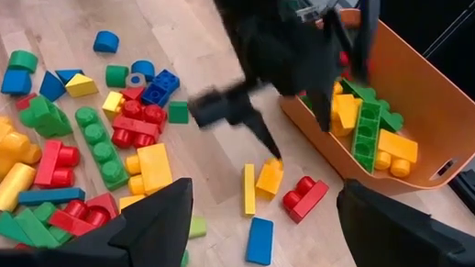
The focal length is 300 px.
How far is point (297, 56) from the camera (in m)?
0.213
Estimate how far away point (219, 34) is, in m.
0.568
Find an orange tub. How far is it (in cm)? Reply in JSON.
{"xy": [445, 125], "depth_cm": 42.7}
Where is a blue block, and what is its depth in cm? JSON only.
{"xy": [259, 246], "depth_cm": 38.5}
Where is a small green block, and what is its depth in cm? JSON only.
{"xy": [23, 61], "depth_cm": 45.8}
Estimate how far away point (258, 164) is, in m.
0.458
